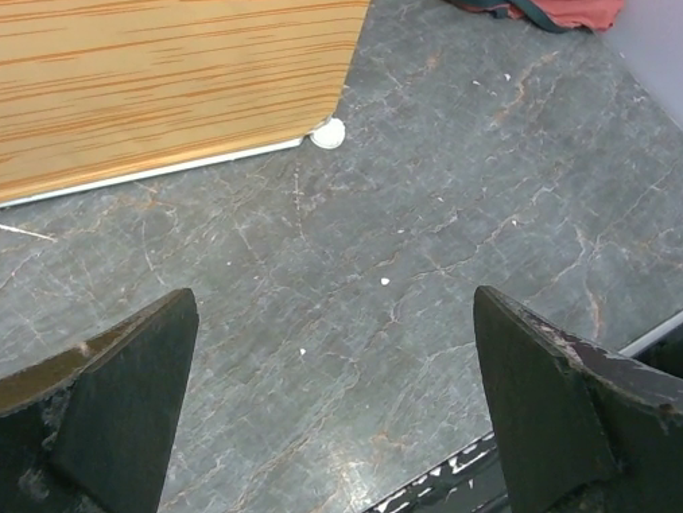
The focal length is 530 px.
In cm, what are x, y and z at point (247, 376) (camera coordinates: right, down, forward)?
(-7.3, 9.2, 41.0)

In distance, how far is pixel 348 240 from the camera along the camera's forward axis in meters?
0.48

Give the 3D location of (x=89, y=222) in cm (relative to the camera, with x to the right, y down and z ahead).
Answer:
(-21.0, -2.8, 43.4)

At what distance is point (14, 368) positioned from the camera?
37.7cm

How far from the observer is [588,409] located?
0.08m

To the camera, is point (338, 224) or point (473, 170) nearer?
point (338, 224)

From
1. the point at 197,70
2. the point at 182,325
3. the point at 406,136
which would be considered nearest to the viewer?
the point at 182,325

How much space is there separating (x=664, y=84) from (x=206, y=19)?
652 millimetres

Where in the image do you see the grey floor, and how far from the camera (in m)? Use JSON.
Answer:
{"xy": [441, 220], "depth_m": 0.511}

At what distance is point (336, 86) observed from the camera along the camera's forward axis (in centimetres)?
46.0

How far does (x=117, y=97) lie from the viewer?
366 mm

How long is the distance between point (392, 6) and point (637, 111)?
33.5cm

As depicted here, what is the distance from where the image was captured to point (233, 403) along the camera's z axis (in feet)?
1.31

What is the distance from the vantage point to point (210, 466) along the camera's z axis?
14.87 inches

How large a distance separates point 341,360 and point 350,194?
160 millimetres

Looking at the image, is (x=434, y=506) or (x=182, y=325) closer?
(x=182, y=325)

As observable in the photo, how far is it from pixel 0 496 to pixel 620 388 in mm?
85

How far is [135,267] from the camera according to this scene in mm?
427
